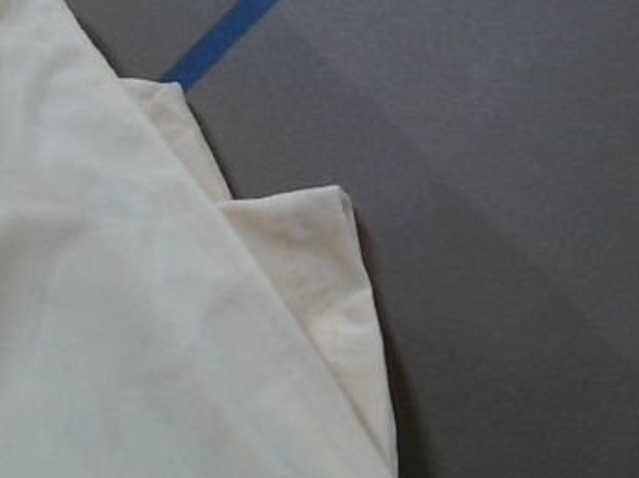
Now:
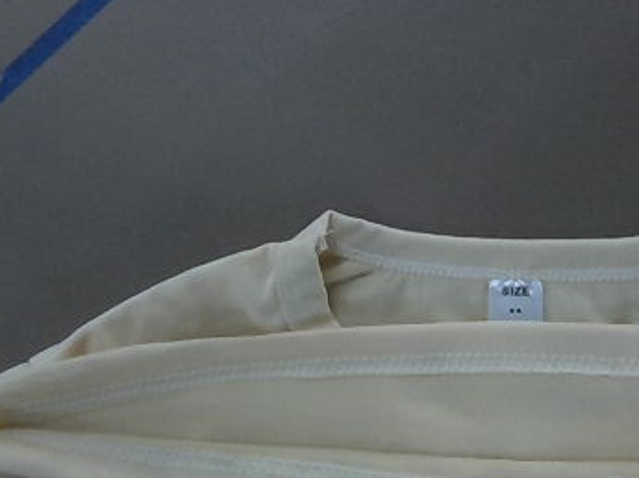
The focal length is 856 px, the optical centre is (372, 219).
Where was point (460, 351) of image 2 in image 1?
out of view
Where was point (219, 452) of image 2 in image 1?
out of view
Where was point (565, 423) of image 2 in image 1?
out of view
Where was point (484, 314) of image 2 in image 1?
out of view
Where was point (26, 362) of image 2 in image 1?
out of view
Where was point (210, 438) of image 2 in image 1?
out of view
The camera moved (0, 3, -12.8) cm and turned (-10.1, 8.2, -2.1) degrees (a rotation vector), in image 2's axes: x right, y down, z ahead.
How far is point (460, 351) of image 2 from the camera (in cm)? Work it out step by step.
In image 1: out of view, so can't triangulate
Depth ≈ 32.3 cm
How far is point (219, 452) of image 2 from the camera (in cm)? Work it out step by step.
In image 1: out of view, so can't triangulate
Depth ≈ 32.6 cm
